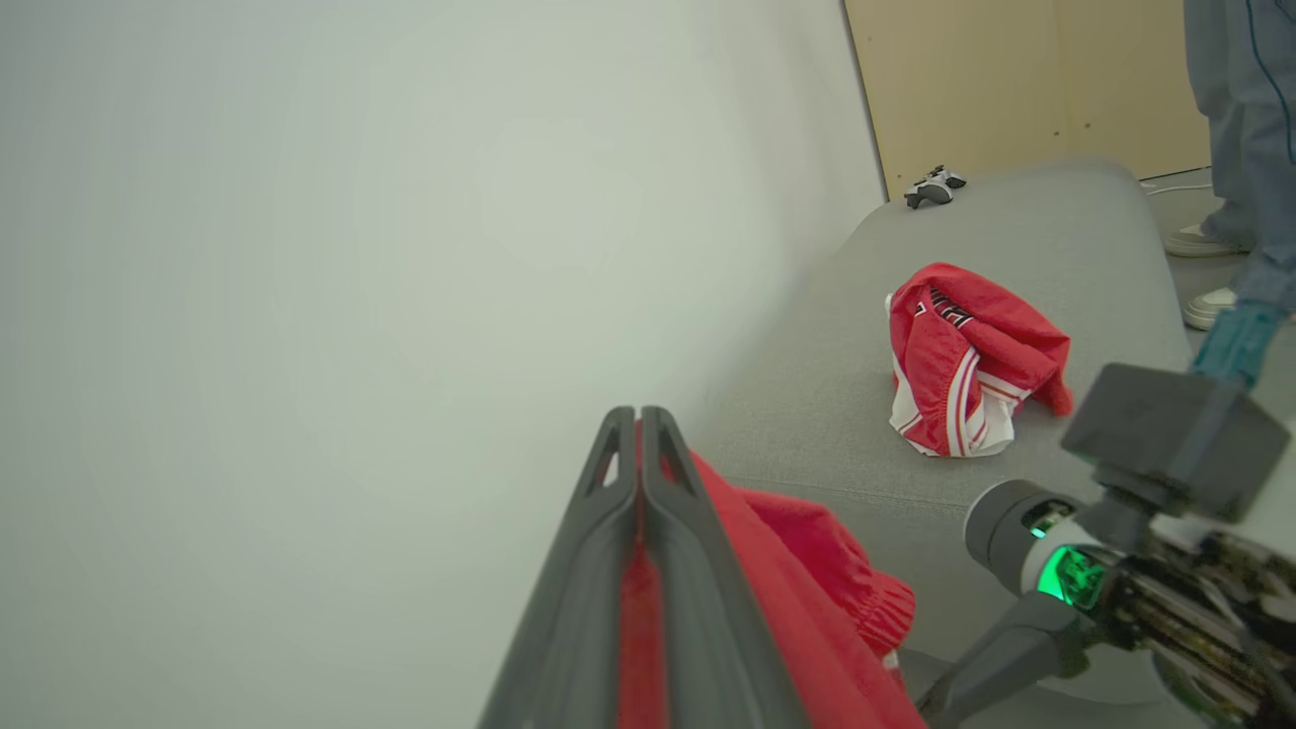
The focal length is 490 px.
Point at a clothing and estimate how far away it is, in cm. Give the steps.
Pixel: (978, 347)
Edges: (977, 274), (982, 454)
Span in pixels = sqrt((982 - 977)^2 + (454 - 274)^2) = 180 px
True span ≈ 18.7 cm
Distance = focal length * true span / span in pixels = 490 * 18.7 / 180 = 50.9 cm
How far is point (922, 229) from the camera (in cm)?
114.9
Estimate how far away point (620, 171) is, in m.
0.97
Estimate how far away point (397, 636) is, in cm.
70.2
